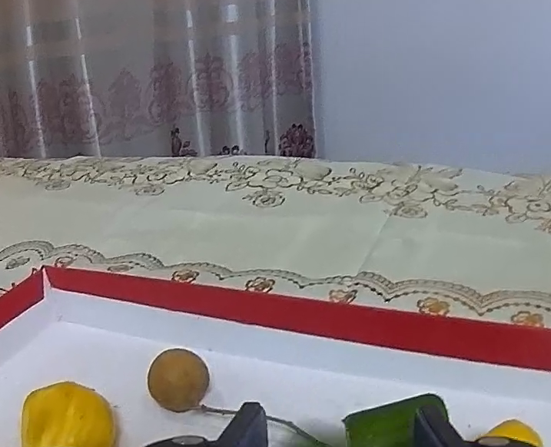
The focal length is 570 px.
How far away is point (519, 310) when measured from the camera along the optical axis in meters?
0.295

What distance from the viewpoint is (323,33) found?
1.269m

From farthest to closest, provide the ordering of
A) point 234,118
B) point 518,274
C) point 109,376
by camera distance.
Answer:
point 234,118 → point 518,274 → point 109,376

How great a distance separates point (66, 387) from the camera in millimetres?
216

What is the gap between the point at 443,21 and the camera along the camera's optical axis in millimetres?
1064

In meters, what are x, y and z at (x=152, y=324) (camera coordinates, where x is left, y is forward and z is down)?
(0.065, 0.293, 0.052)

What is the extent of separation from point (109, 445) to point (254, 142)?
1123 mm

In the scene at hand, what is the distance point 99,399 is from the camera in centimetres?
21.6

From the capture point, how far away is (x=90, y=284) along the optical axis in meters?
0.306

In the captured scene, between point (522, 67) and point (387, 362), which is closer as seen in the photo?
point (387, 362)

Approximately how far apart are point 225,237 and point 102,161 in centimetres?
30.6

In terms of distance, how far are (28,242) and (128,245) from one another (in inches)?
3.87

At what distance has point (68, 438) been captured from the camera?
0.652 feet

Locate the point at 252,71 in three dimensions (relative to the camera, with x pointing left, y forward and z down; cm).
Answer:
(5.6, 126.9, -34.5)

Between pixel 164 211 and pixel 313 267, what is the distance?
0.547ft

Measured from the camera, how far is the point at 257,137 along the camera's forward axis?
1301 mm

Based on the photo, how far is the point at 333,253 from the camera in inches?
15.03

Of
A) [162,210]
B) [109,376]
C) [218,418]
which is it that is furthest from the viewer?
[162,210]

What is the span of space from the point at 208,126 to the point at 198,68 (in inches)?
5.01

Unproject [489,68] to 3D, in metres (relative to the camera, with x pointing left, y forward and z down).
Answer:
(-0.408, 1.033, -0.309)

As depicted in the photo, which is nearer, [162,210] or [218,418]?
[218,418]

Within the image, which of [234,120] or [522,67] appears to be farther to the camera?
[234,120]

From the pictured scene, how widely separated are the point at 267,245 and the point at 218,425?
0.189 metres
